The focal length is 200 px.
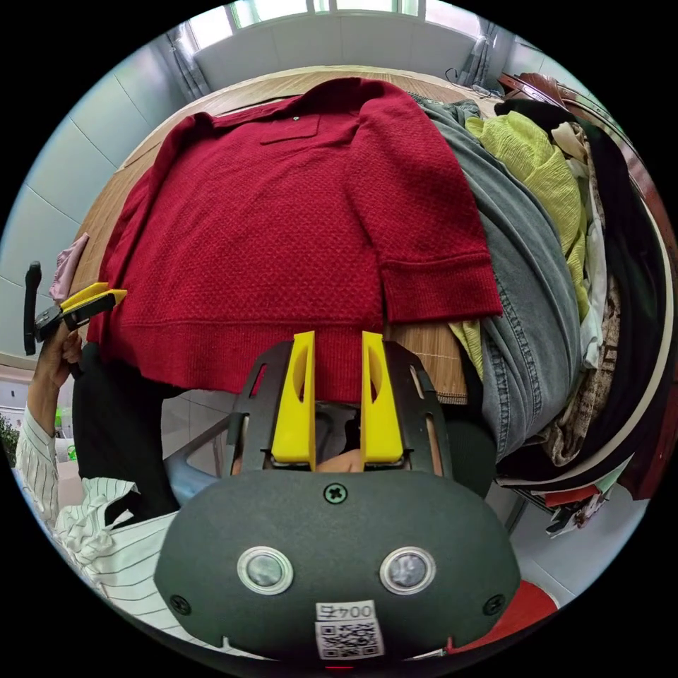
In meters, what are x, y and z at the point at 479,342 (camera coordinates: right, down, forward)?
(0.142, -0.004, 0.172)

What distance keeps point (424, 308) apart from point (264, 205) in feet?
0.783

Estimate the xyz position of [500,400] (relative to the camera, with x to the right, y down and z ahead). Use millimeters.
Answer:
(163, 55, 158)

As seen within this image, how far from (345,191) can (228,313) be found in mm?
202

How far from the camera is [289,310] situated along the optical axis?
0.618ft

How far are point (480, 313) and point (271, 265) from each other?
0.719 ft

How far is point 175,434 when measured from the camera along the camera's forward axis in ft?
2.565

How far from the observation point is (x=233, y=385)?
7.34 inches

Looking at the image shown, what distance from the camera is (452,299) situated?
17.8 cm

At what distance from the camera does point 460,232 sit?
0.162m

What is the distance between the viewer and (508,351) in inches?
6.11

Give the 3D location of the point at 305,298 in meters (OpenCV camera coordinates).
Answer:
(-0.035, -0.047, 0.189)

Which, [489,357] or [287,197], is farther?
[287,197]

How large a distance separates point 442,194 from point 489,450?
0.283 m

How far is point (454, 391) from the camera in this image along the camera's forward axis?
0.590 feet

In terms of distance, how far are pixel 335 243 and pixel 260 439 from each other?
19.7cm

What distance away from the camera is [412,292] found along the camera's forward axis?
0.182m

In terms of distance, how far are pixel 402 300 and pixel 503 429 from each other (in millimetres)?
176

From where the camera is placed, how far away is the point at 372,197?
18.6cm
